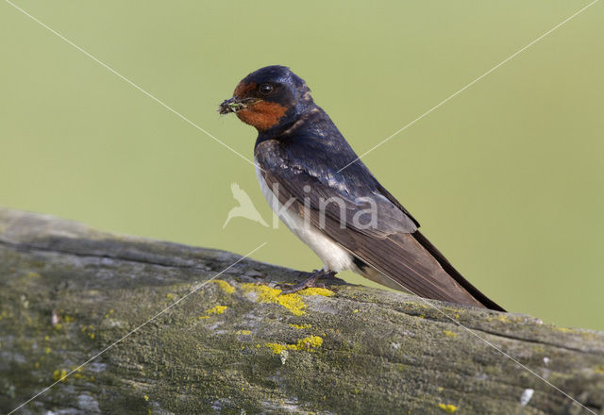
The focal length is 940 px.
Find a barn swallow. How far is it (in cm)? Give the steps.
Location: (337, 195)
Opposite edges: (238, 85), (493, 308)
Span in pixels = √((493 - 238)² + (308 - 85)²) = 339 px
Physical span ≈ 14.8 cm
Distance from the camera = focal length × physical span / span in pixels = 940 × 14.8 / 339 = 41.0 cm
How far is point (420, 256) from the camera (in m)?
0.39
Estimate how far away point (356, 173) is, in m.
0.42
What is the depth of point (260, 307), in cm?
31.5
